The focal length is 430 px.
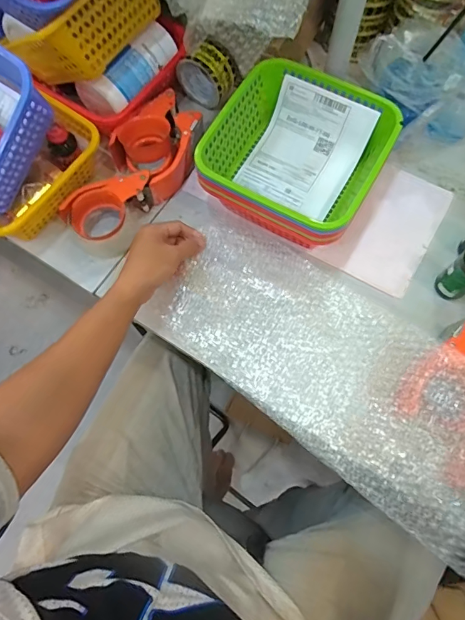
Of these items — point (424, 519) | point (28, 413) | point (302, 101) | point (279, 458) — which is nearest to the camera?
point (28, 413)

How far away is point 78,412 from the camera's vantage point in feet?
1.490

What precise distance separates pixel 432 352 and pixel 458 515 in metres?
0.178

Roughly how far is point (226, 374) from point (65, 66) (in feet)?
1.614

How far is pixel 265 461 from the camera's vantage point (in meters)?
1.235

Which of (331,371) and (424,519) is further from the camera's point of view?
(331,371)

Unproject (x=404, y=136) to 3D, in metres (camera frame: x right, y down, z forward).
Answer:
(0.284, -0.287, 0.703)

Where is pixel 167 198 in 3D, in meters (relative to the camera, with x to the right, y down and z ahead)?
(-0.104, -0.177, 0.678)

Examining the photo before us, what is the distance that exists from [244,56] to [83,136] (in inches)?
11.62

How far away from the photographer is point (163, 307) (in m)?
0.599

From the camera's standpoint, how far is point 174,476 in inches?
23.12

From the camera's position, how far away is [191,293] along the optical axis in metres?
0.597

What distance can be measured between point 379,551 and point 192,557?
0.774 feet

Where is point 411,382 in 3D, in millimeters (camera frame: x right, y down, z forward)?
(215, 88, 512)

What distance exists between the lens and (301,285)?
583 millimetres

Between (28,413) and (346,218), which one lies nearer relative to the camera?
(28,413)

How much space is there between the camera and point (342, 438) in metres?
0.523

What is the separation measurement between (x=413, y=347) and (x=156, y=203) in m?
0.429

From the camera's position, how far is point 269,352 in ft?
1.884

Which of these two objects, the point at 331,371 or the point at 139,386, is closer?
the point at 331,371

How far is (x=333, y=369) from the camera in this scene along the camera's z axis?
1.804ft

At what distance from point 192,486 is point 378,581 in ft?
0.856

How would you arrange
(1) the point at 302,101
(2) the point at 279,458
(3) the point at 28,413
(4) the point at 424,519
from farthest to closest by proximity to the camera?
(2) the point at 279,458
(1) the point at 302,101
(4) the point at 424,519
(3) the point at 28,413
